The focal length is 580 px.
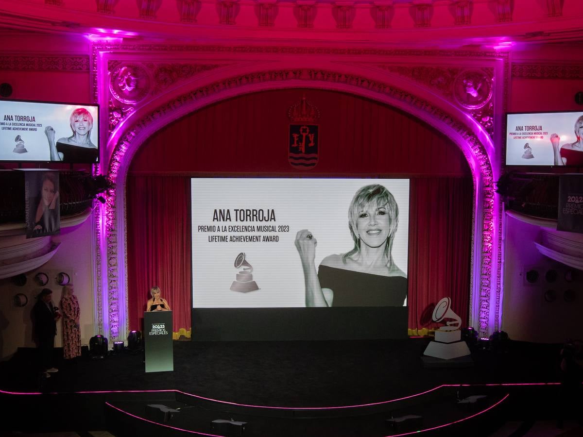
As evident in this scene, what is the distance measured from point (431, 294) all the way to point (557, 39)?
4.51 meters

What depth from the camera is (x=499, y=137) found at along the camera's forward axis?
376 inches

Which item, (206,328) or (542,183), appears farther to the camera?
(206,328)

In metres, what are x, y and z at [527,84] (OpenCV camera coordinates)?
(3.82, -2.17, 9.45)

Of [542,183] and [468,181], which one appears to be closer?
[542,183]

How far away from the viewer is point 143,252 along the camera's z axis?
980cm

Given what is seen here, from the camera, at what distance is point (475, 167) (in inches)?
384

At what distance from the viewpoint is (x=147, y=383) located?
26.9ft

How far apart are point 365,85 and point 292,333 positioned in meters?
4.35

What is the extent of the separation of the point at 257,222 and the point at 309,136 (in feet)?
5.55

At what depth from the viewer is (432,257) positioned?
10.0 m

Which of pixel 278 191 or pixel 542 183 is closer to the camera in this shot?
pixel 542 183

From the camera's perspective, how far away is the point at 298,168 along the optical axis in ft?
31.9

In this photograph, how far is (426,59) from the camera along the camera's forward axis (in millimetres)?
9406

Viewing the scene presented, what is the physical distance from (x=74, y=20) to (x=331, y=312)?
6111 millimetres

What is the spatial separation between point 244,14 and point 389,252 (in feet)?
14.9

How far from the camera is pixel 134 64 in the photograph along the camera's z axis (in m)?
9.27

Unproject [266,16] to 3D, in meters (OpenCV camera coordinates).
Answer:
(-0.38, -3.17, 9.17)

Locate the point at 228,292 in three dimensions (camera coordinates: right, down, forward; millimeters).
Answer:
(-1072, 1255, 9973)

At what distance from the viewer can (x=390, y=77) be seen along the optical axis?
31.0ft

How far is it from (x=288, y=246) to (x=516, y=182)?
3797 mm
